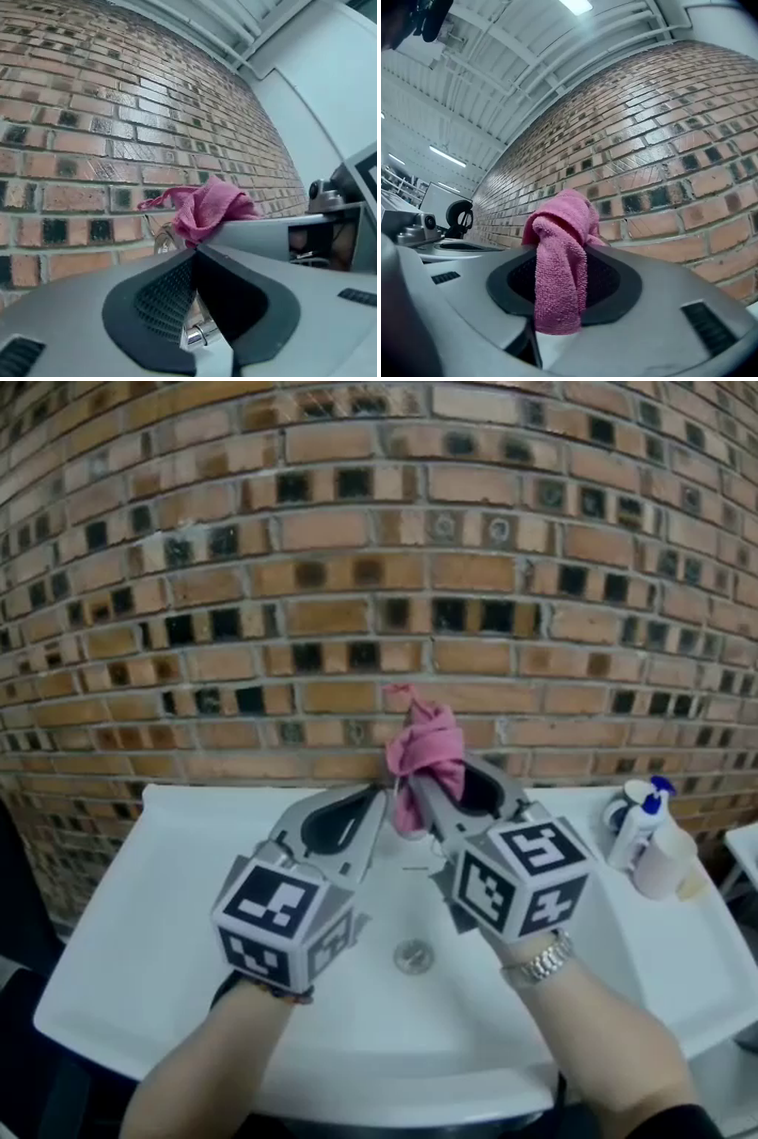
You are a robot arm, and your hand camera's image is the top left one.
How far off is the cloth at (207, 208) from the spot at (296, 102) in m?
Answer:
1.720 metres
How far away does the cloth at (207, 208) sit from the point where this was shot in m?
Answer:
0.139 metres
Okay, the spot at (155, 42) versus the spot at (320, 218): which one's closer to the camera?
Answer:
the spot at (320, 218)
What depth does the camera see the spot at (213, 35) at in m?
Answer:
1.092 metres
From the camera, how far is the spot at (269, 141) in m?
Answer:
1.090 metres
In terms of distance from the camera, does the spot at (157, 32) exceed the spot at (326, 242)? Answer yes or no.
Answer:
yes
